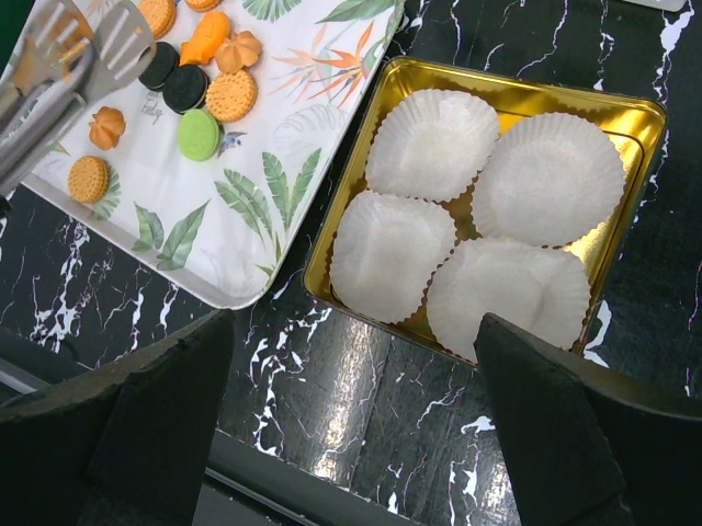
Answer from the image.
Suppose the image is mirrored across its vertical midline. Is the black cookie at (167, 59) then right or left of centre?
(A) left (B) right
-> B
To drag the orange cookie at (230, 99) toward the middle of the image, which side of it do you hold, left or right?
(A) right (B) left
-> A
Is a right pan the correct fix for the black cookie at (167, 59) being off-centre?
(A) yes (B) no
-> B
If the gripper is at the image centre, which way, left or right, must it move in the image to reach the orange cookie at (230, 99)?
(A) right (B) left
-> B
